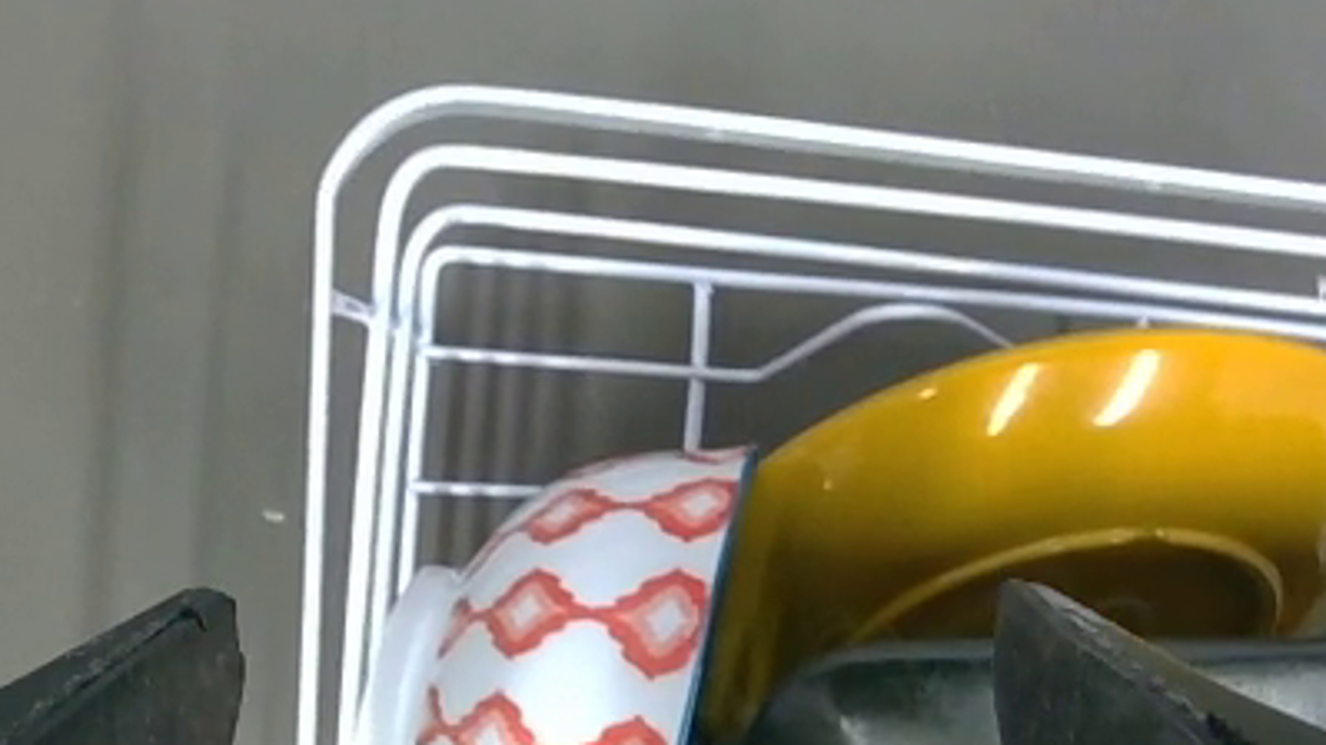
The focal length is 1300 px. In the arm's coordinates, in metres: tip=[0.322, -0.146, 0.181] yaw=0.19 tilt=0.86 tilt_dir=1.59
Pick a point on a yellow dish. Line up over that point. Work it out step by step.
Yellow dish: at (1208, 483)
Where the gripper would land: (549, 567)
Error right in the image ≈ 0.111 m
Error up in the image ≈ 0.012 m
Image right, in the arm's axes = (cos(yaw), sin(yaw)) = (cos(0.19), sin(0.19)) = (0.982, 0.189)
Image up, in the arm's axes = (-sin(yaw), cos(yaw)) = (-0.189, 0.982)
Move = error right × image right + error up × image up = 0.111 × (0.982, 0.189) + 0.012 × (-0.189, 0.982) = (0.107, 0.033) m
Target = tip + move = (0.322, -0.146) + (0.107, 0.033) = (0.429, -0.113) m
Length of the move = √(0.107² + 0.033²) = 0.112 m
Lined up already (within 0.02 m)? 0.112 ≥ 0.02, so no
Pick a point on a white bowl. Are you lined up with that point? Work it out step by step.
White bowl: at (536, 680)
Where the gripper would land: (549, 567)
Error right in the image ≈ -0.003 m
Error up in the image ≈ -0.016 m
Image right, in the arm's axes = (cos(yaw), sin(yaw)) = (cos(0.19), sin(0.19)) = (0.982, 0.189)
Image up, in the arm's axes = (-sin(yaw), cos(yaw)) = (-0.189, 0.982)
Move = error right × image right + error up × image up = -0.003 × (0.982, 0.189) + (-0.016) × (-0.189, 0.982) = (0.000, -0.016) m
Target = tip + move = (0.322, -0.146) + (0.000, -0.016) = (0.322, -0.162) m
Length of the move = √(0.000² + (-0.016)²) = 0.016 m
Lined up (within 0.02 m)? 0.016 < 0.02, so yes
